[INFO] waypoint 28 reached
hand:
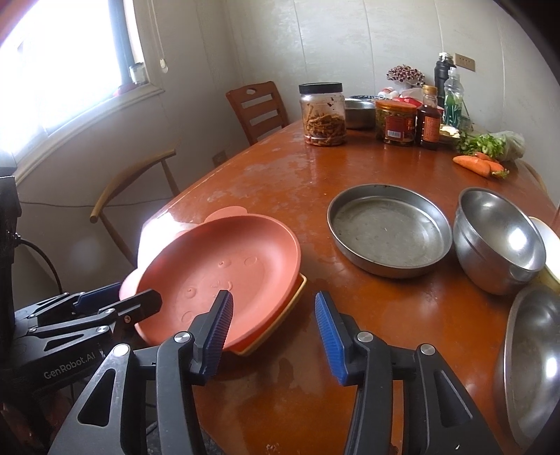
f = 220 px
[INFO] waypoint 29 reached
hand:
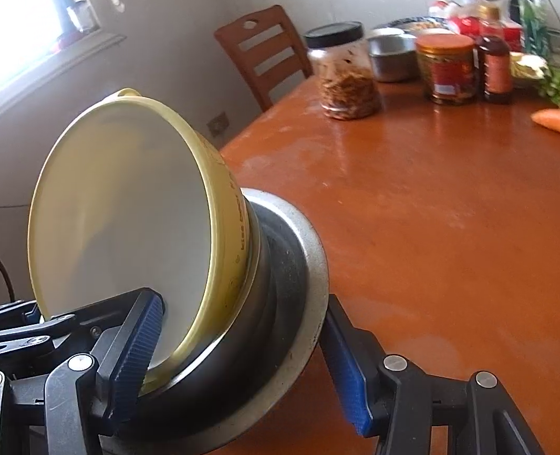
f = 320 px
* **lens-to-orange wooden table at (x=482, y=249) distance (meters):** 0.244
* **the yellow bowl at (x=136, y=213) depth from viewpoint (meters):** 0.149
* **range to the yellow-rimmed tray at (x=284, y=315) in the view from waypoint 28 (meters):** 0.140
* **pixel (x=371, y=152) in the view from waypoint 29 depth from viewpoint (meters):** 0.394
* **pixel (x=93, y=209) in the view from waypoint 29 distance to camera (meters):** 0.148
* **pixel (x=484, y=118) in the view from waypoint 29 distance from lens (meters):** 0.380
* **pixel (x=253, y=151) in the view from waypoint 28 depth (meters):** 0.465
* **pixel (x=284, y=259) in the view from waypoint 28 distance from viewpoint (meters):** 0.185
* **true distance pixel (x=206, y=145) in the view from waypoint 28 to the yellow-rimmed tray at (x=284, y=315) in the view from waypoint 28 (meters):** 1.256
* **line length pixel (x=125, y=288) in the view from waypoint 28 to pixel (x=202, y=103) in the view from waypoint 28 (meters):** 1.222
